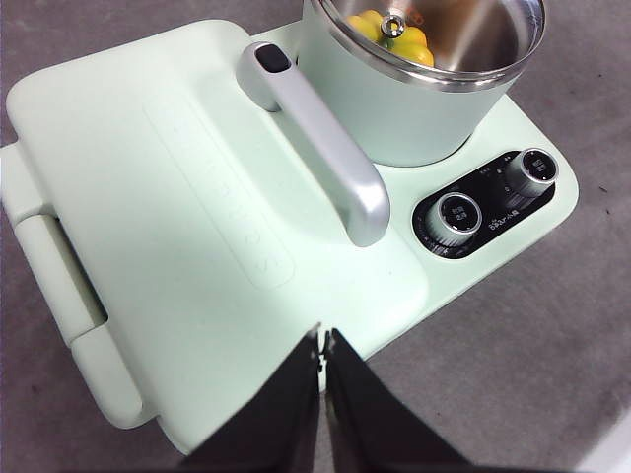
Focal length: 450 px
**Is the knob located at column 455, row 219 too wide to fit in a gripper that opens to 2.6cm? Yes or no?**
yes

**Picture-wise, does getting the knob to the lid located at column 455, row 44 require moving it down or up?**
up

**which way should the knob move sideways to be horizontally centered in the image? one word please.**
left

